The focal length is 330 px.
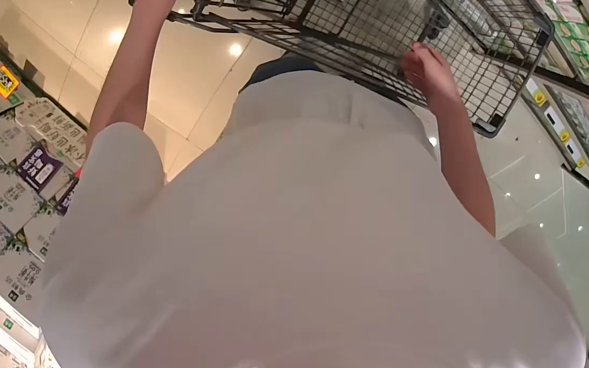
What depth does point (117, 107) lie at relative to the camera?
371 mm

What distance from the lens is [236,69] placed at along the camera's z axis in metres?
1.395

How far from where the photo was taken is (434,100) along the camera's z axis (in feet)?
1.722

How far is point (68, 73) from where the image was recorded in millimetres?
1299

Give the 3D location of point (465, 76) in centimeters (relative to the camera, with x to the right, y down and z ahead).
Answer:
(52.1, -31.8, 87.4)

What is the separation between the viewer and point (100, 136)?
301 mm

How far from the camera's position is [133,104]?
0.393 m

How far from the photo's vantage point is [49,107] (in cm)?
131.6

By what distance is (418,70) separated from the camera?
60.3cm

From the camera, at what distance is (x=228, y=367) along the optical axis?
15.4 cm
